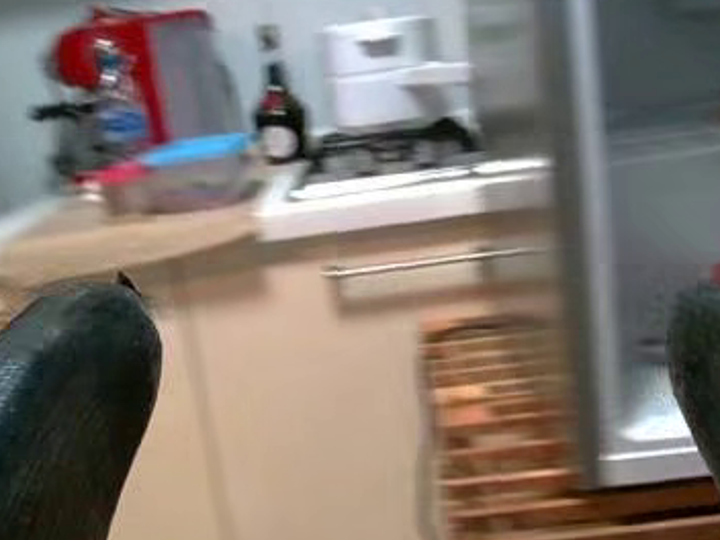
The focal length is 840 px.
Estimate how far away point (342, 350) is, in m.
1.012
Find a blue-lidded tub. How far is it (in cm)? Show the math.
Position in the image: (203, 170)
Edge pixels: (149, 181), (250, 164)
Size in the image = √((250 − 149)² + (181 − 164)²) = 102 px
Physical size ≈ 12.7 cm
Distance from the camera = focal length × physical size / size in the image = 840 × 12.7 / 102 = 104.6 cm
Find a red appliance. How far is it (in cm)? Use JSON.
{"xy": [189, 97], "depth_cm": 126.7}
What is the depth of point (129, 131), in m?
1.120
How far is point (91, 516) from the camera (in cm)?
7.8
